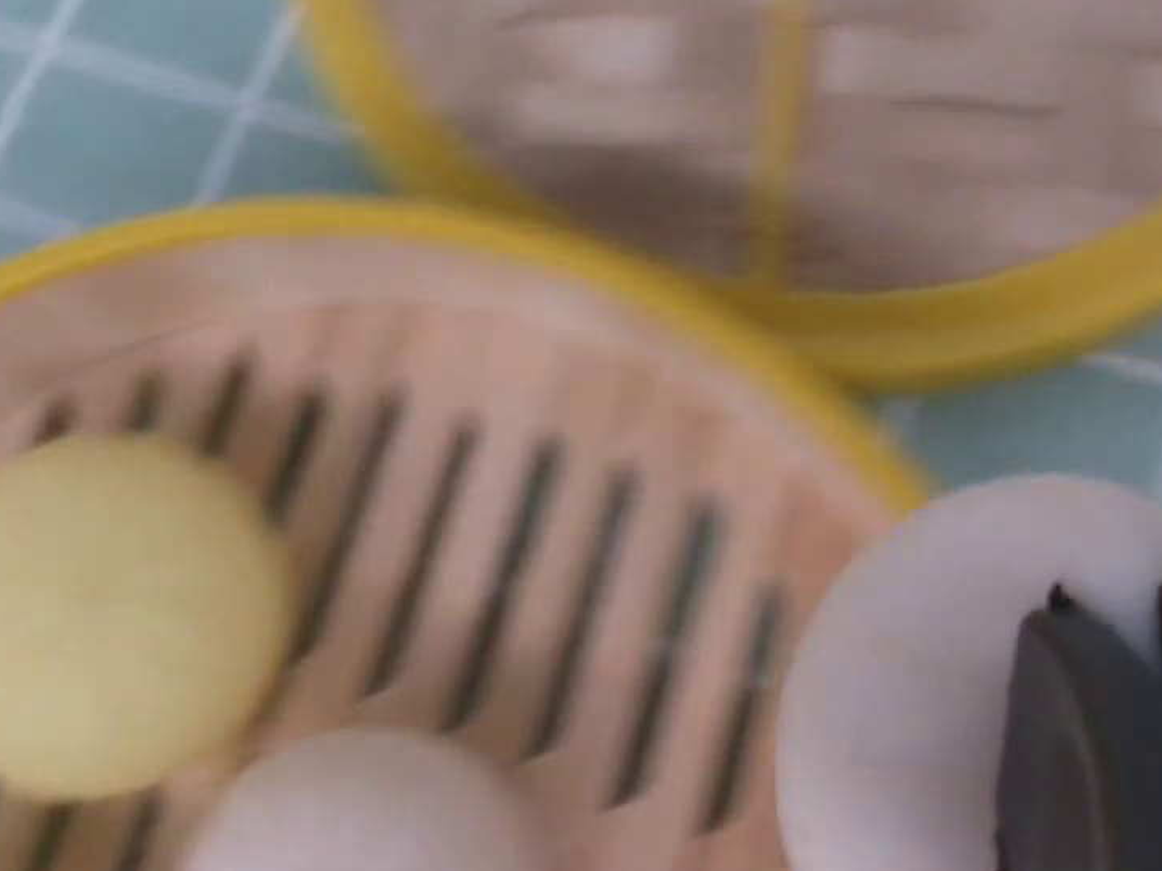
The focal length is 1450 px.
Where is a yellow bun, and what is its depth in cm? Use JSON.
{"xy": [95, 593], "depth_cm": 21.1}
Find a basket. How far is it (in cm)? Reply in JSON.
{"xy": [572, 484], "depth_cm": 24.9}
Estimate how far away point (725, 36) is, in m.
0.27
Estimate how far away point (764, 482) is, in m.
0.24
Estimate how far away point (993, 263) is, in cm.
25.2
